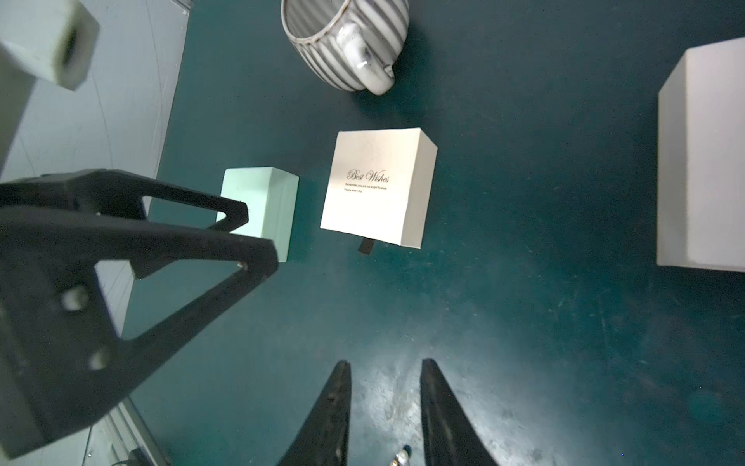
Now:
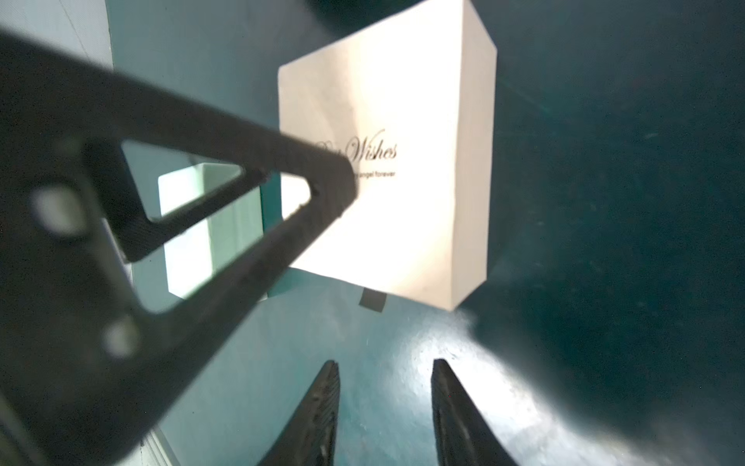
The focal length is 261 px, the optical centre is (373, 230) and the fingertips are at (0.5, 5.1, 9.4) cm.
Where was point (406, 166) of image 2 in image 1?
[391, 188]
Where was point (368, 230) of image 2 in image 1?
[372, 210]
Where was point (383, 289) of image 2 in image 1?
[372, 238]
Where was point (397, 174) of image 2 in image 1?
[387, 189]
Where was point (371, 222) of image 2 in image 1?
[373, 207]
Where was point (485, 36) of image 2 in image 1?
[432, 143]
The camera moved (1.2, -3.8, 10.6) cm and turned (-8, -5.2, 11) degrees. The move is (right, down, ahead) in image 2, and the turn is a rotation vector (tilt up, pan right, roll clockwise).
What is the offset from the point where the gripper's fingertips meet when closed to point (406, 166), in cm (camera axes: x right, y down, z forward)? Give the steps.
In image 1: (391, 188)
Lens distortion: small, but non-square pixels can throw off triangulation
Depth by eye ≈ 7.8 cm
Right of the camera = (x - centre x) · depth / focal length = (406 - 373) · 7.8 / 261 = 1.0 cm
Down from the camera = (y - centre y) · depth / focal length = (166 - 230) · 7.8 / 261 = -1.9 cm
Offset = (right, down, depth) - fingertips = (1.0, -1.9, 7.8) - (0.5, 5.1, 9.4) = (0.5, -7.0, -1.6) cm
If I closed now, would that point be between the fingertips? no
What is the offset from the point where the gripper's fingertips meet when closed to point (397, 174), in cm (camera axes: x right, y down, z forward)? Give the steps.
In image 1: (387, 189)
Lens distortion: small, but non-square pixels can throw off triangulation
Depth by eye ≈ 8.0 cm
Right of the camera = (x - centre x) · depth / focal length = (397 - 373) · 8.0 / 261 = 0.7 cm
Down from the camera = (y - centre y) · depth / focal length = (174 - 230) · 8.0 / 261 = -1.7 cm
Offset = (right, down, depth) - fingertips = (0.7, -1.7, 8.0) - (0.5, 5.1, 9.4) = (0.2, -6.8, -1.4) cm
If I closed now, would that point be between the fingertips? no
